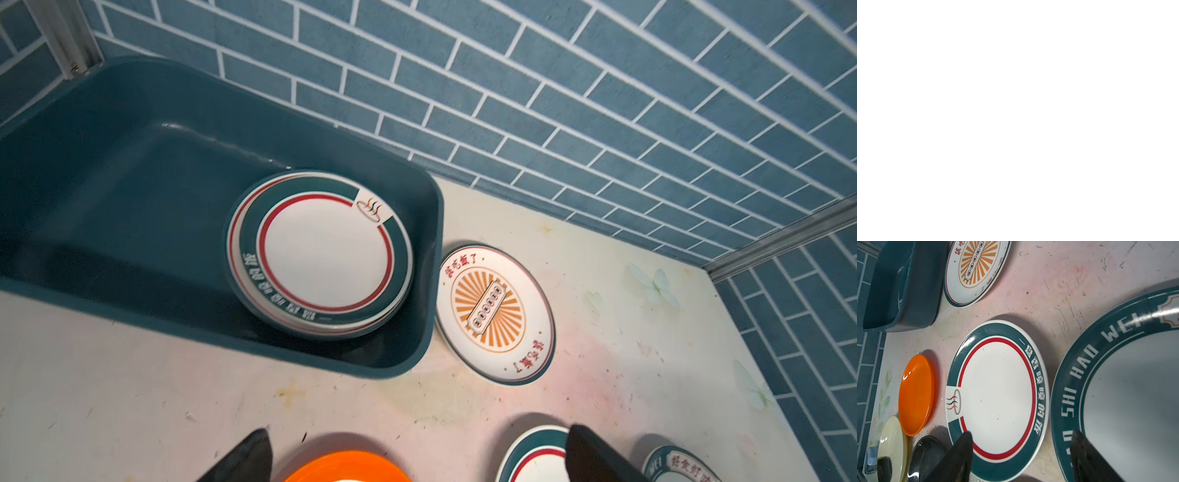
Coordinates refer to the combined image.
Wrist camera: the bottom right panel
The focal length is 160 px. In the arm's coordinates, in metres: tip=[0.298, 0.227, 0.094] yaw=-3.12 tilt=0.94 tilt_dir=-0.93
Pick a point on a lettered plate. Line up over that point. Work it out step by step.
Lettered plate: at (1155, 395)
Spot straight below the gripper: (1062, 421)
Gap right in the picture ≈ 0.069 m
Gap up in the picture ≈ 0.022 m
Picture right, in the arm's axes = (cos(yaw), sin(yaw)) = (cos(-3.12), sin(-3.12)) = (-1.000, -0.022)
Picture up, in the arm's axes = (-sin(yaw), cos(yaw)) = (0.022, -1.000)
Move = gap right × picture right + gap up × picture up = 0.069 × (-1.000, -0.022) + 0.022 × (0.022, -1.000) = (-0.069, -0.024) m
Goal = tip + move = (0.298, 0.227) + (-0.069, -0.024) = (0.229, 0.203) m
Distance to move = √((-0.069)² + (-0.024)²) = 0.073 m
Lined up to begin with (within 0.02 m)? 0.073 ≥ 0.02, so no
